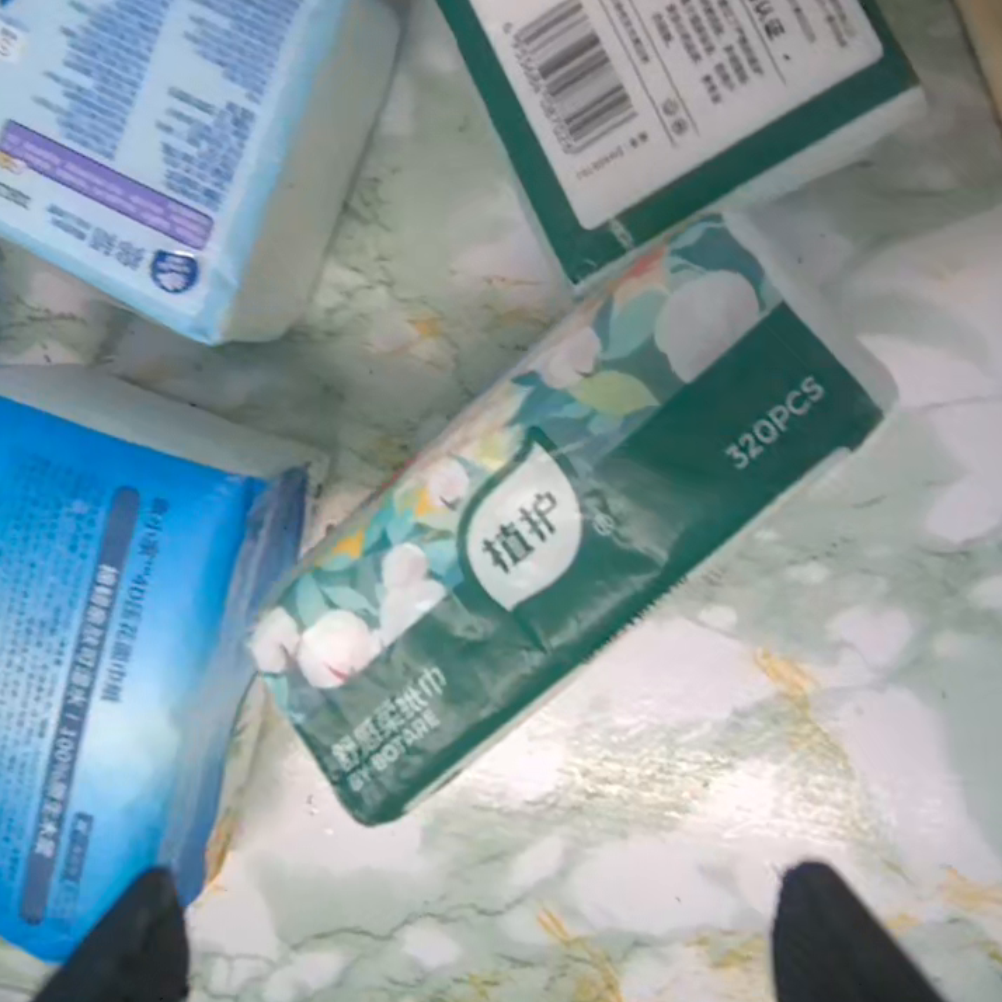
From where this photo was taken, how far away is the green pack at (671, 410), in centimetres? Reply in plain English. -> From where the picture was taken, the green pack at (671, 410) is about 19.2 cm away.
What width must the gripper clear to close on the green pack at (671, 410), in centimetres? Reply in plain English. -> The green pack at (671, 410) measures 5.3 cm across.
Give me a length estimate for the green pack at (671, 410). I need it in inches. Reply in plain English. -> The real-world length of the green pack at (671, 410) comes to approximately 5.4 in.
